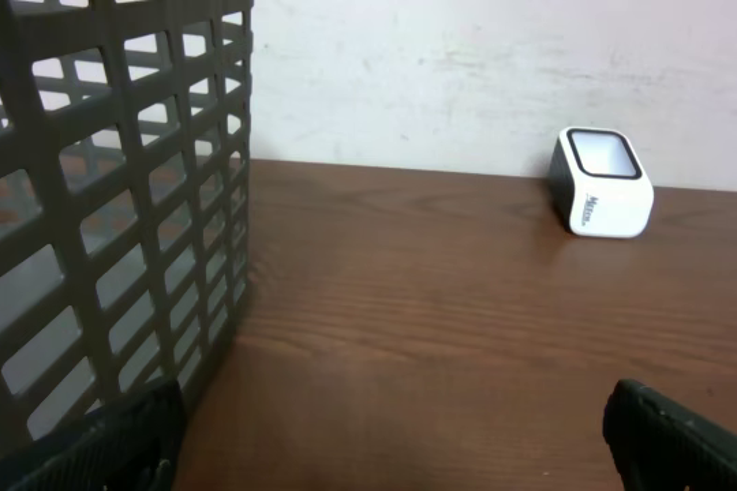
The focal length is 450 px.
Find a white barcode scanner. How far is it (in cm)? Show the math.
Location: (599, 182)
Opposite edges: (549, 179), (651, 186)
Size in the image = sqrt((651 - 549)^2 + (186 - 179)^2) = 102 px
Real size: about 11.4 cm
Distance from the camera = focal length * real size / size in the image = 450 * 11.4 / 102 = 50.3 cm
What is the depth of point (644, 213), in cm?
47.6
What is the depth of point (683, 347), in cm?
35.6
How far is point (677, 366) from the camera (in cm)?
33.9
